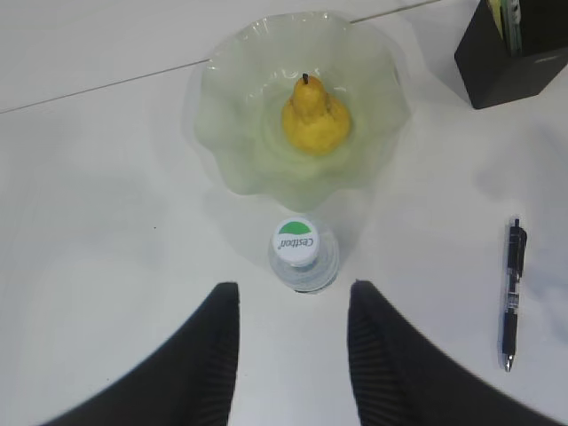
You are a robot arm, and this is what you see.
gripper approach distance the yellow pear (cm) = 33
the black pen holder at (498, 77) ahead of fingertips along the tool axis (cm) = 33
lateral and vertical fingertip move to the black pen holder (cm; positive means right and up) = (20, 3)
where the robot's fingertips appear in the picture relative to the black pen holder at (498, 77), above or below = below
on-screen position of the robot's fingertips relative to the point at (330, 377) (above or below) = above
